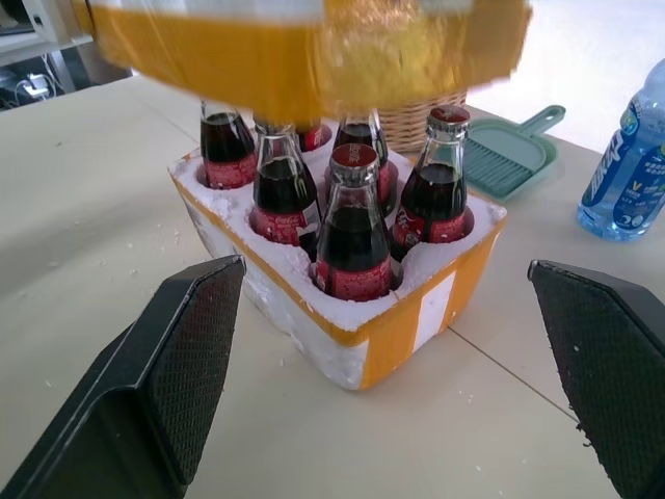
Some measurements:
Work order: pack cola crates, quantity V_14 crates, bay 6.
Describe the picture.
Several capped glass bottles of dark cola stand in a taped white foam box on a pale table, with a green dustpan, a wicker basket and a blue bottle nearby and dark gripper fingers in front.
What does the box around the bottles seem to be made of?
It seems to be made of white foam with strips of orange tape.
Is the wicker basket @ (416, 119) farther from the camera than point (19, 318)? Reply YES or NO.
YES
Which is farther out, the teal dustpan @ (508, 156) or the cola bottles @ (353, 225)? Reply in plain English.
The teal dustpan, I'd say.
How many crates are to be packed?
The work order calls for V_14 crates.
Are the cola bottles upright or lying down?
Standing upright
